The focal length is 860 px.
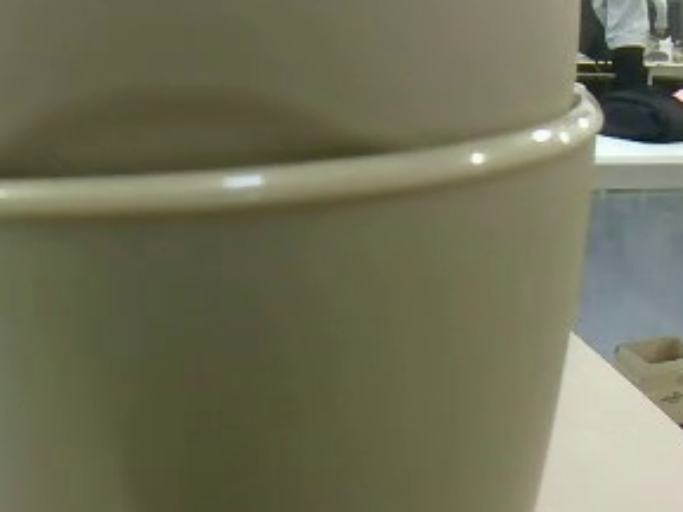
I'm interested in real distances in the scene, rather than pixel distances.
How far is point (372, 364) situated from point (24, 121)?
0.03 m

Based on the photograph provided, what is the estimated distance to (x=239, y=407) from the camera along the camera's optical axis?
0.217 ft

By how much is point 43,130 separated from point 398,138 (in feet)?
0.09

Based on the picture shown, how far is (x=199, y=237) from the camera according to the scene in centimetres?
6.0

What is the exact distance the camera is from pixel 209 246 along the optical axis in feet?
0.20

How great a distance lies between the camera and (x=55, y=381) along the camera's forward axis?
2.56 inches

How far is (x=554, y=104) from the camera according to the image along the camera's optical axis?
71mm

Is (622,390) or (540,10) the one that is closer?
(540,10)

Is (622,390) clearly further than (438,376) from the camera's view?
Yes

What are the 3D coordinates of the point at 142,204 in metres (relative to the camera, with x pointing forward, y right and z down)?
(0.059, -0.014, -0.004)

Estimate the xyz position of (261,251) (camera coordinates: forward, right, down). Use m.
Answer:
(0.061, -0.006, 0.000)

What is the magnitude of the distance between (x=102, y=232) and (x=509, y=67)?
3.4 cm

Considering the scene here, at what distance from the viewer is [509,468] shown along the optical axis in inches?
3.23

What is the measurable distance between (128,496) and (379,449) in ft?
0.07

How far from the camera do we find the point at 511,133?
0.07 m

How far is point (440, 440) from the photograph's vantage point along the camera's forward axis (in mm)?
74

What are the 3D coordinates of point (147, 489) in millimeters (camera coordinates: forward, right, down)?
(69, -16, 20)

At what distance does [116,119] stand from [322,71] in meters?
0.01

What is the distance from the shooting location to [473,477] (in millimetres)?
78

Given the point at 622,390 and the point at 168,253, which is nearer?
the point at 168,253
